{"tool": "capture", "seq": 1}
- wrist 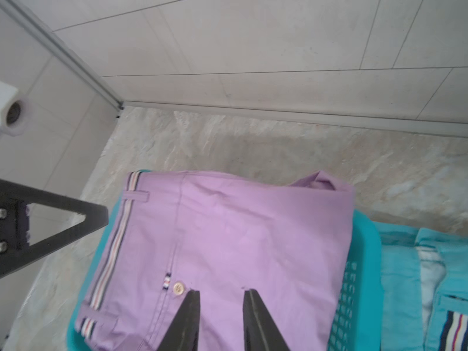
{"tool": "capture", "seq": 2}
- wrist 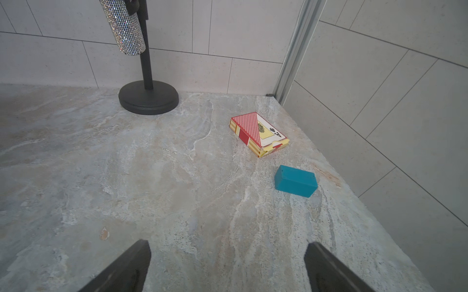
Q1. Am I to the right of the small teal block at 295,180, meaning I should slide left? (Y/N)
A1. N

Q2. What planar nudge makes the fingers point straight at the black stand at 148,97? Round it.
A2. 17 cm left and 3 cm up.

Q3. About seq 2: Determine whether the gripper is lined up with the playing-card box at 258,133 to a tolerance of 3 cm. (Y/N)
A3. N

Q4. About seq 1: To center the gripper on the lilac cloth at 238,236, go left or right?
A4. Looks like right.

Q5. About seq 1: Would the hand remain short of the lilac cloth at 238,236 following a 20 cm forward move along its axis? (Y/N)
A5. N

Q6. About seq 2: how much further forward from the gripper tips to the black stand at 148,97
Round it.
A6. Around 29 cm to go.

